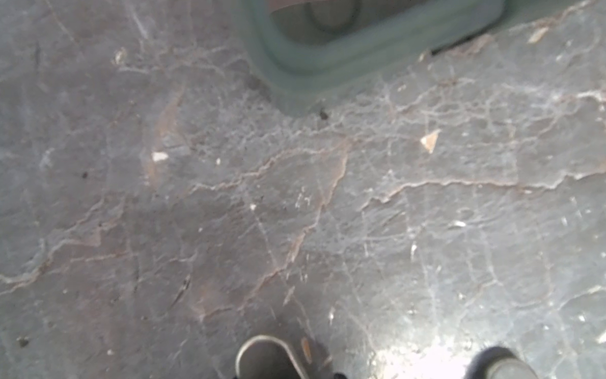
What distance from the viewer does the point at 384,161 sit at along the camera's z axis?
9.9 cm

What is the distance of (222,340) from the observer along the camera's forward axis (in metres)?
0.095

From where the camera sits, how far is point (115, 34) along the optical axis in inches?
3.69

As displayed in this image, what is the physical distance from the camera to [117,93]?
0.094 metres

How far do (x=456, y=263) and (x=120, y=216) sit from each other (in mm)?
97

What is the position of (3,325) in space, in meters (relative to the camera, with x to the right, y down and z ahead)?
(-0.085, 0.036, 0.091)

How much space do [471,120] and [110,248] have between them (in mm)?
108

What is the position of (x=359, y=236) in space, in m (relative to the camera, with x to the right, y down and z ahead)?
(0.016, 0.013, 0.099)

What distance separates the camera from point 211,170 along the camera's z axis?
0.096 meters

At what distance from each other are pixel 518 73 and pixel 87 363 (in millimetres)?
146

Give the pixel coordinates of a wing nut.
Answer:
(265, 362)

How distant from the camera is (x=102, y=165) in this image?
3.67 inches

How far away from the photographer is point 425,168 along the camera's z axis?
0.100 m

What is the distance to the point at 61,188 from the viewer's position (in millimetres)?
92

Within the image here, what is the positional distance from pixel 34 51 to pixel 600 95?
6.36 inches
